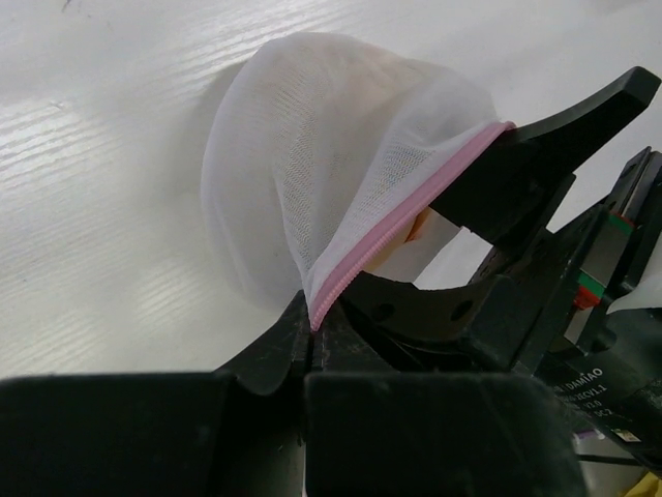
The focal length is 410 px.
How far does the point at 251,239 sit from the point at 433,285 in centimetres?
16.3

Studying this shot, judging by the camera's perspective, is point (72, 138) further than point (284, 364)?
Yes

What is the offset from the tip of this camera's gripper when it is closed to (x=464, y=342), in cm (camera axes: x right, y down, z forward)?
(3.6, 0.4, -5.6)

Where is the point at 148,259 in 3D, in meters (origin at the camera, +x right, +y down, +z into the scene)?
(-0.108, 0.003, 0.236)

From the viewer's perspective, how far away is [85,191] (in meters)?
0.212

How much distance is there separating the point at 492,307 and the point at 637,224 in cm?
6.2

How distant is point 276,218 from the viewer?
0.253 m

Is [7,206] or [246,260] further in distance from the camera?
[246,260]

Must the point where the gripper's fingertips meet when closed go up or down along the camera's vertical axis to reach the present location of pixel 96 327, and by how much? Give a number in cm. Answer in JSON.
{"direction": "down", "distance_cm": 2.6}

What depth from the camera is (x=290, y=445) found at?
0.202 feet

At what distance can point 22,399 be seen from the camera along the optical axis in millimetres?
32

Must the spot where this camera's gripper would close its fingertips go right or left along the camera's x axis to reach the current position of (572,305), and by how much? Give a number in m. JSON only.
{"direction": "right", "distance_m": 0.069}

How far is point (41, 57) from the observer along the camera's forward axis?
18.9cm

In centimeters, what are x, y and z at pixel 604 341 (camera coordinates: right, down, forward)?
(8.1, 2.6, 11.9)

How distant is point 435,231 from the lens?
1.035 feet

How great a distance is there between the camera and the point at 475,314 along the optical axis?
9.6 centimetres

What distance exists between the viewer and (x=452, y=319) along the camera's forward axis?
105 mm

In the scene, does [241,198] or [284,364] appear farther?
[241,198]

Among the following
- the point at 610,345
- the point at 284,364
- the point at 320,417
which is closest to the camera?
the point at 320,417

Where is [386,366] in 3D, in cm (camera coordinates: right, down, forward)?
(1.0, 2.2, 8.0)

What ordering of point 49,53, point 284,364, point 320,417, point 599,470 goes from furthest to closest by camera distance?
point 599,470
point 49,53
point 284,364
point 320,417

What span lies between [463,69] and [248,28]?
16.0 cm

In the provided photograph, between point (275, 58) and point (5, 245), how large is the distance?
17.4 cm

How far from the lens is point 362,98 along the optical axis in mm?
255

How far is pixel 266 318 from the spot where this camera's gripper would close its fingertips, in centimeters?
14.0

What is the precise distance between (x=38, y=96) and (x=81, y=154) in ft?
0.100

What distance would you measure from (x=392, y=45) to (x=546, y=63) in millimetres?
152
